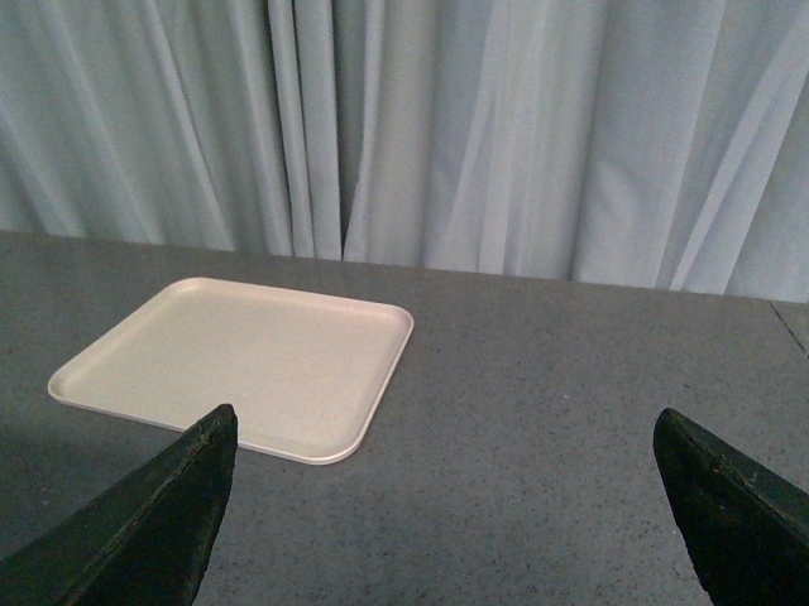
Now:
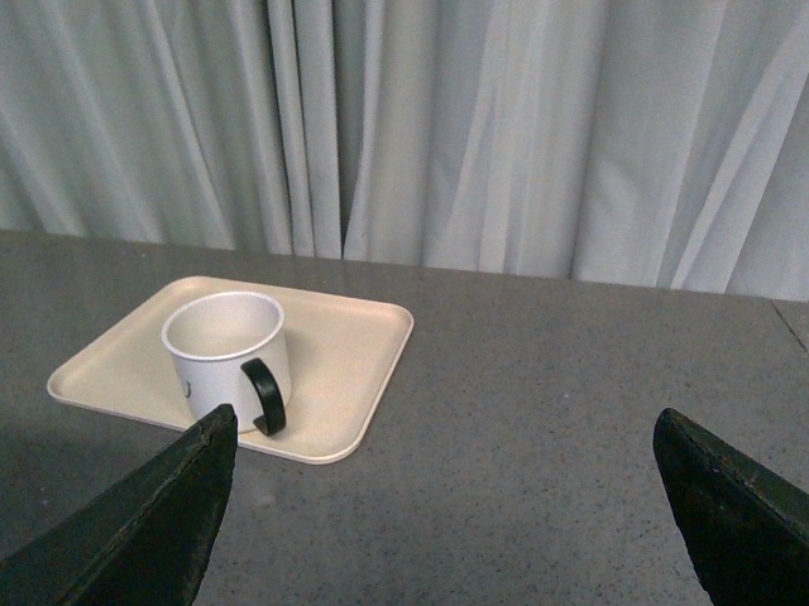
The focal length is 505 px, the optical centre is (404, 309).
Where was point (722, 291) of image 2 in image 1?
[721, 292]
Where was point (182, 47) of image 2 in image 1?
[183, 49]
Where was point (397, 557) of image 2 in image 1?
[397, 558]
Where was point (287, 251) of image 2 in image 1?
[287, 253]
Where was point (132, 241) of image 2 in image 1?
[132, 242]
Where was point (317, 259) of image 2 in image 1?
[317, 260]
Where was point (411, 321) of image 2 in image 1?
[411, 322]
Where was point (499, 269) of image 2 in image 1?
[499, 270]
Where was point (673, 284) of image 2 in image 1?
[672, 286]
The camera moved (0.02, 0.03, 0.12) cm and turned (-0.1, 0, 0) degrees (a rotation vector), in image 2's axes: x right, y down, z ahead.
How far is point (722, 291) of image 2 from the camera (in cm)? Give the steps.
In image 1: (721, 292)
Lens distortion: small
With the camera's turn undone = (721, 292) rotated by (0.1, 0, 0) degrees = (721, 291)
Disparity in x = 721 - 722 = -1 px, too small to triangulate
Estimated depth ≈ 59.2 cm
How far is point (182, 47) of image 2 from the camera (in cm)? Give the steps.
In image 1: (183, 49)
Lens distortion: small
With the camera's turn undone = (183, 49) rotated by (0.1, 0, 0) degrees = (183, 48)
Disparity in x = 183 - 182 = 1 px, too small to triangulate
Estimated depth ≈ 57.6 cm
